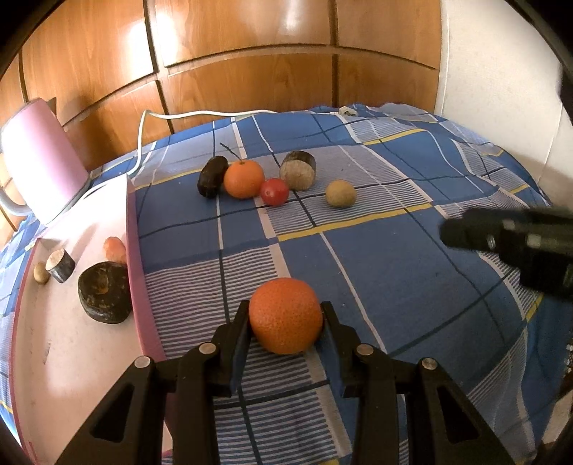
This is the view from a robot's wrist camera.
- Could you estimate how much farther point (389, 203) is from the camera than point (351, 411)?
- about 10.9 centimetres
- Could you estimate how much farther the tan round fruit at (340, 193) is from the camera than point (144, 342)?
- about 9.5 centimetres
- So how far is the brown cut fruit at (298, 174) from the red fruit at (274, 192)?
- about 3.3 centimetres
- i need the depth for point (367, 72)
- about 38.3 centimetres
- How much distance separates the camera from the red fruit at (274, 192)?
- about 18.4 centimetres
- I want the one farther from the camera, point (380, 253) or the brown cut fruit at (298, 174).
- the brown cut fruit at (298, 174)
